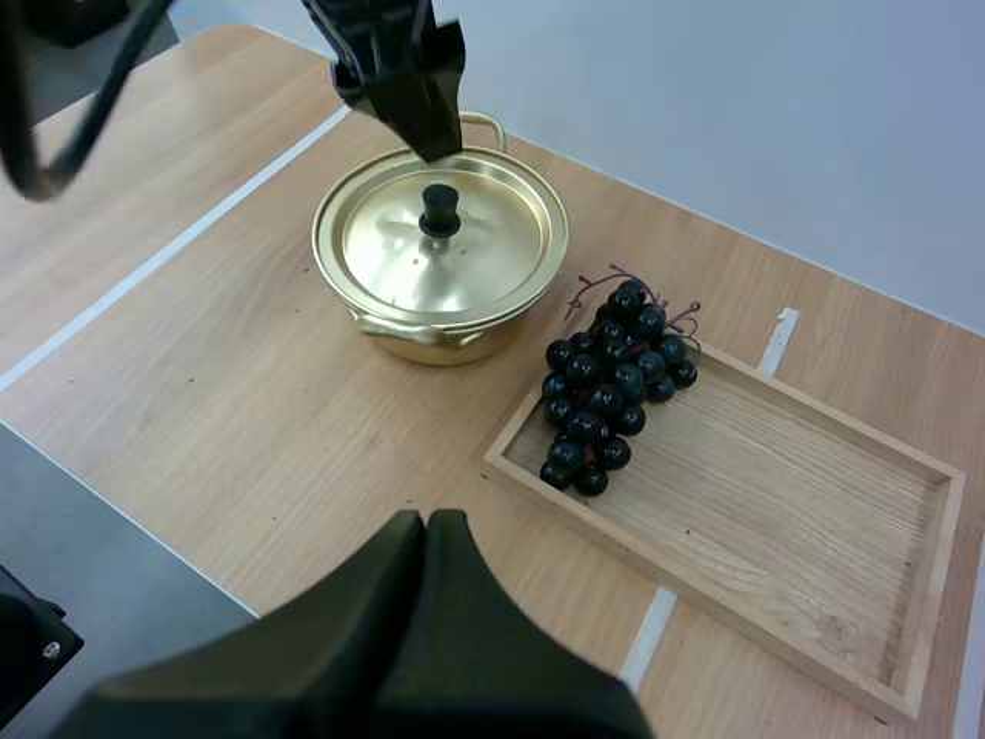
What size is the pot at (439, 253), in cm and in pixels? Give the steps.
Real size ≈ 16.5 cm
Edges: (387, 154), (508, 340)
Size in the image = √((508 − 387)² + (340 − 154)²) = 222 px
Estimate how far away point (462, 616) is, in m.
0.073
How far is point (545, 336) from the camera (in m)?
0.445
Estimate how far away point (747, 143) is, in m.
0.452
